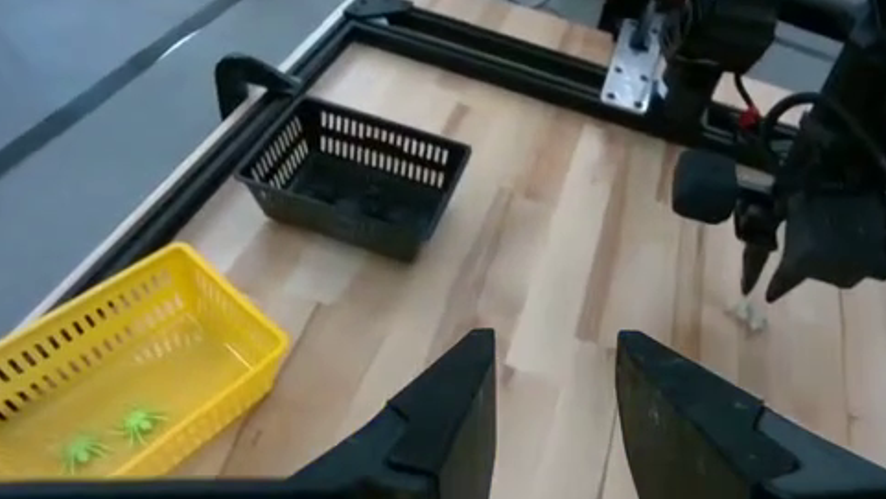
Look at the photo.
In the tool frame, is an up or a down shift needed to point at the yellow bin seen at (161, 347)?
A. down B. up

A.

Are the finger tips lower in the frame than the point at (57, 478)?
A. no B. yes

A.

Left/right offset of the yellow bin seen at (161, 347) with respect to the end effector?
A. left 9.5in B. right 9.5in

A.

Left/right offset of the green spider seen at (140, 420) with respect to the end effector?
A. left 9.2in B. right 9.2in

A.

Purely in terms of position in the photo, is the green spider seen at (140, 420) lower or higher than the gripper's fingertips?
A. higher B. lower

B.

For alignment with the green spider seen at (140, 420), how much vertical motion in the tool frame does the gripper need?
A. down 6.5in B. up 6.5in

A.

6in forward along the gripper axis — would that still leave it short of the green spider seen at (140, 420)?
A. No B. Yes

B.

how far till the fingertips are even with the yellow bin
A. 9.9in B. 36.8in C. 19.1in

A.

